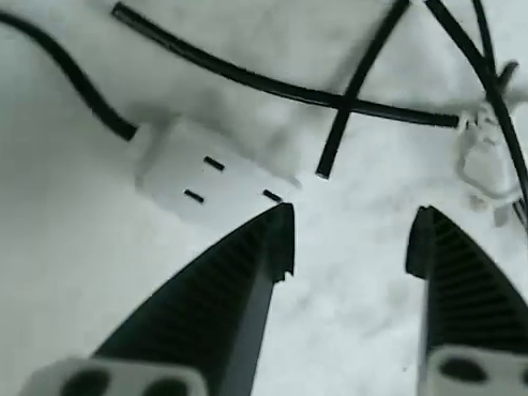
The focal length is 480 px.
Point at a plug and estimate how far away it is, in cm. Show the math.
Location: (196, 174)
Edges: (186, 220), (233, 146)
Span in the image = √((233 - 186)² + (220 - 146)²) = 88 px
Actual span ≈ 3.0 cm
Depth = focal length · actual span / span in the image = 480 · 3.0 / 88 = 16.4 cm
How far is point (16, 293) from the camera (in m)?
0.163
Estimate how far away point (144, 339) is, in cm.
8.4
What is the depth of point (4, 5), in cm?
15.5
